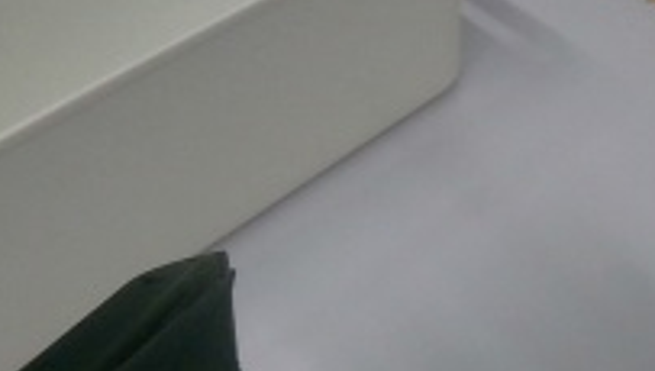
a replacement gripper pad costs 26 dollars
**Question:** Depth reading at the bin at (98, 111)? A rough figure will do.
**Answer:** 222mm.

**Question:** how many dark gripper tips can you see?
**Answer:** just one

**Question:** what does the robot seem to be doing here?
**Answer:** moving near a pale boxy object

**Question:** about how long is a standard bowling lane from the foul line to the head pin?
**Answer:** it's about 60 feet, or roughly 18 metres.

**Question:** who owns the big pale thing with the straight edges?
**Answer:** i can't tell who owns it from the photo.

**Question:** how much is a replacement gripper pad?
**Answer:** 26 dollars

